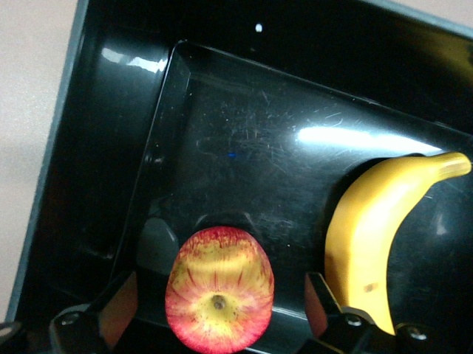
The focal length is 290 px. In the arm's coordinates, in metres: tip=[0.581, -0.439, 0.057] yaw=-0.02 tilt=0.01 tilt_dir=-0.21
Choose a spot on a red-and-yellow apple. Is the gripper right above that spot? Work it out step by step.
Red-and-yellow apple: pixel (219, 289)
Spot straight below the gripper: (220, 288)
Error right in the image ≈ 0.000 m
Error up in the image ≈ 0.002 m
Image right, in the arm's axes = (cos(yaw), sin(yaw)) = (cos(-0.02), sin(-0.02)) = (1.000, -0.020)
Image up, in the arm's axes = (-sin(yaw), cos(yaw)) = (0.020, 1.000)
Move = error right × image right + error up × image up = 0.000 × (1.000, -0.020) + 0.002 × (0.020, 1.000) = (0.000, 0.002) m
Target = tip + move = (0.581, -0.439) + (0.000, 0.002) = (0.581, -0.437) m
Length of the move = √(0.000² + 0.002²) = 0.002 m
Lined up (within 0.02 m)? 0.002 < 0.02, so yes
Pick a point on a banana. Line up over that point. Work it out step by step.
Banana: pixel (370, 236)
Spot straight below the gripper: (220, 288)
Error right in the image ≈ 0.098 m
Error up in the image ≈ 0.022 m
Image right, in the arm's axes = (cos(yaw), sin(yaw)) = (cos(-0.02), sin(-0.02)) = (1.000, -0.020)
Image up, in the arm's axes = (-sin(yaw), cos(yaw)) = (0.020, 1.000)
Move = error right × image right + error up × image up = 0.098 × (1.000, -0.020) + 0.022 × (0.020, 1.000) = (0.098, 0.020) m
Target = tip + move = (0.581, -0.439) + (0.098, 0.020) = (0.679, -0.419) m
Length of the move = √(0.098² + 0.020²) = 0.100 m
Lined up to begin with (within 0.02 m)? 0.100 ≥ 0.02, so no
